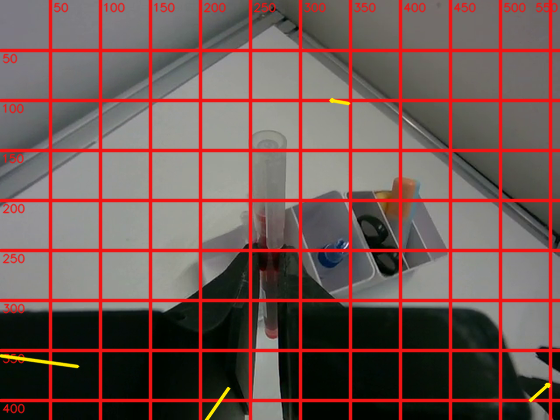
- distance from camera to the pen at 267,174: 110 mm
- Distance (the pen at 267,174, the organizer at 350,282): 247 mm
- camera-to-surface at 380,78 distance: 649 mm
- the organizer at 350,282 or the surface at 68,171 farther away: The surface at 68,171
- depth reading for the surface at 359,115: 568 mm
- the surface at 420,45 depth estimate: 562 mm
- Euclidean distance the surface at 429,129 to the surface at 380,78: 136 mm
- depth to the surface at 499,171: 630 mm
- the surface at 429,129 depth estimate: 658 mm
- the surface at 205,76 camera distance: 522 mm
